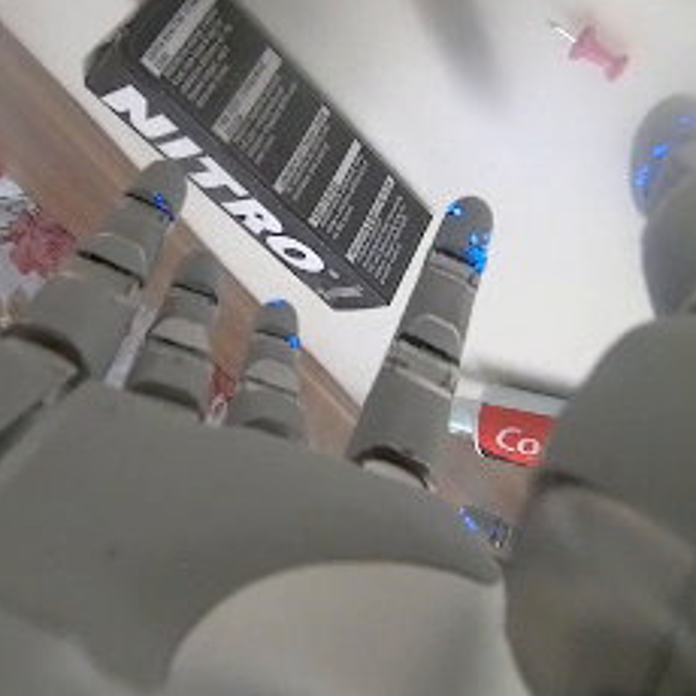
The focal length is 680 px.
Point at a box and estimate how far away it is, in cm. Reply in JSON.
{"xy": [189, 71], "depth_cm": 21.6}
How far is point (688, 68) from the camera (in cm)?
17.0
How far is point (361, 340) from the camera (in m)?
0.42
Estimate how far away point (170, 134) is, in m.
0.23
